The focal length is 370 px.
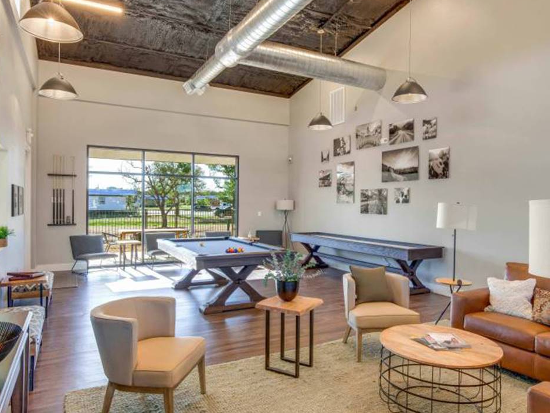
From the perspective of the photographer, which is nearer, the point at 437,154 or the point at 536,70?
the point at 536,70

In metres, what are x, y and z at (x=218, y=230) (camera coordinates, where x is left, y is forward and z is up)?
(1.53, 10.12, -0.66)

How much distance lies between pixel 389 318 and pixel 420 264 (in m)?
3.47

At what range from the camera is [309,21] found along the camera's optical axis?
285 inches

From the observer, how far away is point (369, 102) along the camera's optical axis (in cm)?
770

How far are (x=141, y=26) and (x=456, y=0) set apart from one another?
571 cm

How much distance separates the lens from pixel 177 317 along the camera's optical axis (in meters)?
4.89

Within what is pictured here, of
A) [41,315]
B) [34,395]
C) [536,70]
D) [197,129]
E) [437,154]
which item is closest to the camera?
[34,395]

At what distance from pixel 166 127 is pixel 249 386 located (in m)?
7.60

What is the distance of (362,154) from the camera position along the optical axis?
7950 millimetres

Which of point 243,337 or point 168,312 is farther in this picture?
point 243,337

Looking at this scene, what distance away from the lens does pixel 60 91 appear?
4.91 metres

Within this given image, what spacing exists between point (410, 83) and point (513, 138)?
1651 mm

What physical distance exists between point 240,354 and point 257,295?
6.15 ft

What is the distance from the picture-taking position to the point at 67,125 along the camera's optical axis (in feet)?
27.4

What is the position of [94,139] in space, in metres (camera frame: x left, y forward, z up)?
(4.14, 8.61, 1.53)

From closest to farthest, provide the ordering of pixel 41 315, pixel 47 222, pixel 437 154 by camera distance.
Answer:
pixel 41 315
pixel 437 154
pixel 47 222

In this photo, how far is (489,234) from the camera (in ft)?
18.0

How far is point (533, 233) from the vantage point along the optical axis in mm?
1319

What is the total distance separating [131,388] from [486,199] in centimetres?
533

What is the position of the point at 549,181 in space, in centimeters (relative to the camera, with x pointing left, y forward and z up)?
(-356, 478, 32)

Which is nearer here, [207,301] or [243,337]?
[243,337]

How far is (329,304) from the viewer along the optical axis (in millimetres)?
5514
